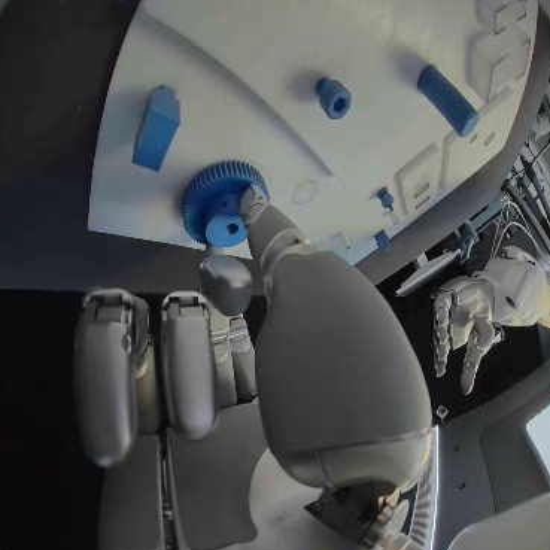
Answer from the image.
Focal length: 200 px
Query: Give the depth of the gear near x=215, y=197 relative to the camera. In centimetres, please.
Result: The camera sees the gear near x=215, y=197 at a depth of 11.9 cm.
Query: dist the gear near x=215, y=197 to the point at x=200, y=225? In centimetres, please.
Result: A string stretched from the gear near x=215, y=197 to the point at x=200, y=225 would measure 2.2 cm.
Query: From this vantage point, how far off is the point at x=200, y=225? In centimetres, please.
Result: From the lens, the point at x=200, y=225 is about 13.1 cm away.
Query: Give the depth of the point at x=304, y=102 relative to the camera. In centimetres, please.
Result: The distance from the camera to the point at x=304, y=102 is 8.2 cm.
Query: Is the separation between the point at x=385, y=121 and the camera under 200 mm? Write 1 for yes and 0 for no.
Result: 1
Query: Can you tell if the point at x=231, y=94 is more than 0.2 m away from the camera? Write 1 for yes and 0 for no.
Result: 0
